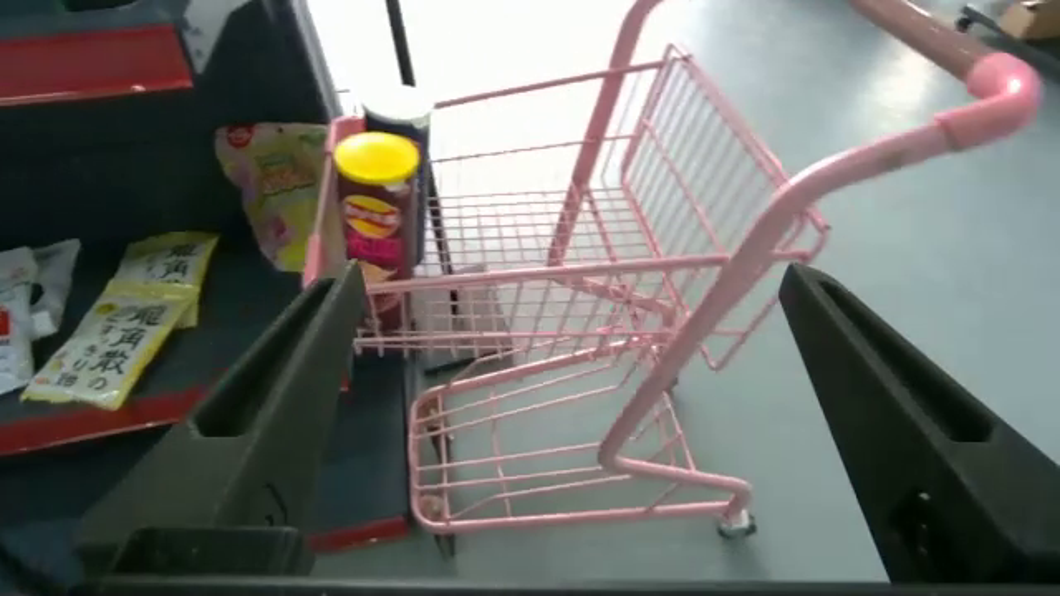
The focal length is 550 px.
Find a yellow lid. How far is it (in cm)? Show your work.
Pixel: (376, 156)
Endpoints: (335, 158), (419, 158)
Apparent size = 419 − 335 = 84 px
Real size ≈ 6.9 cm
Depth = focal length × real size ÷ apparent size = 550 × 6.9 ÷ 84 = 45.2 cm
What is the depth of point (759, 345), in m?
1.315
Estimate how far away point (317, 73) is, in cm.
72.9
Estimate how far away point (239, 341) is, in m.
0.707
